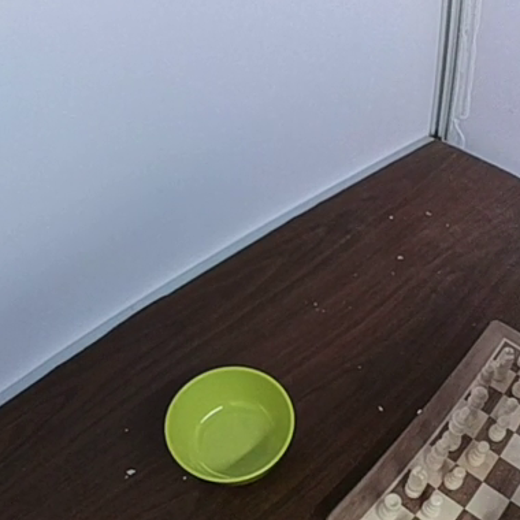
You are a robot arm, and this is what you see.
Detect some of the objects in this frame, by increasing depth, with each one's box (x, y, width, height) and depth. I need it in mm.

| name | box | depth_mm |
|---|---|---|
| white chess piece | [443, 467, 24, 24] | 353 |
| white chess piece | [405, 467, 23, 31] | 356 |
| white chess piece | [468, 441, 22, 27] | 364 |
| white chess piece | [424, 447, 22, 28] | 369 |
| white chess piece | [487, 420, 21, 23] | 381 |
| white chess piece | [449, 406, 22, 33] | 393 |
| white chess piece | [468, 386, 21, 23] | 412 |
| green bowl | [164, 367, 130, 117] | 423 |
| white chess piece | [494, 359, 15, 23] | 432 |

